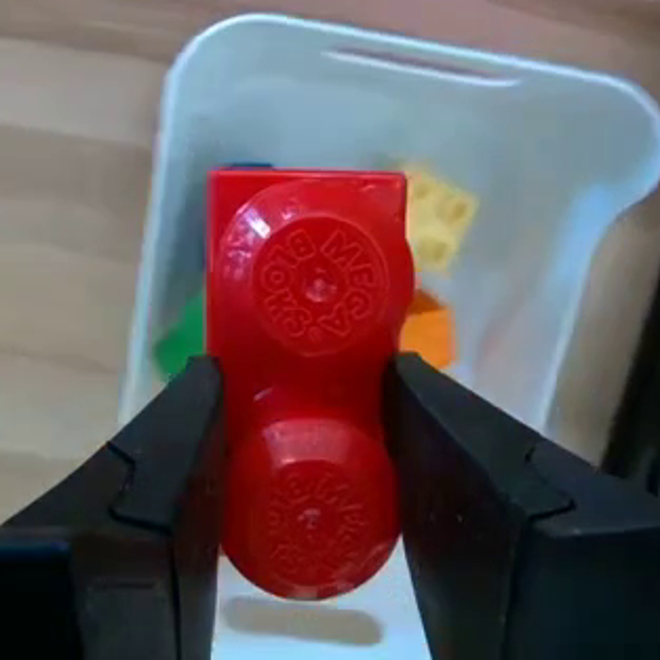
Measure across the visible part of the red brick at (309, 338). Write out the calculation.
Real size ≈ 6.1 cm
Edges: (309, 171), (309, 599)
Size in pixels = 599 - 171 = 428 px
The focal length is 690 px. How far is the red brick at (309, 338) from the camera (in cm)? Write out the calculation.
Distance from the camera = focal length × real size / size in pixels = 690 × 6.1 / 428 = 9.8 cm
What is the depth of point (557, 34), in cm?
25.6
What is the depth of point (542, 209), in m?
0.270
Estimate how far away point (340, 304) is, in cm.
9.6
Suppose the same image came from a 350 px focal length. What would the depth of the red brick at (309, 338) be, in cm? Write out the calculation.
Distance from the camera = focal length × real size / size in pixels = 350 × 6.1 / 428 = 5.0 cm
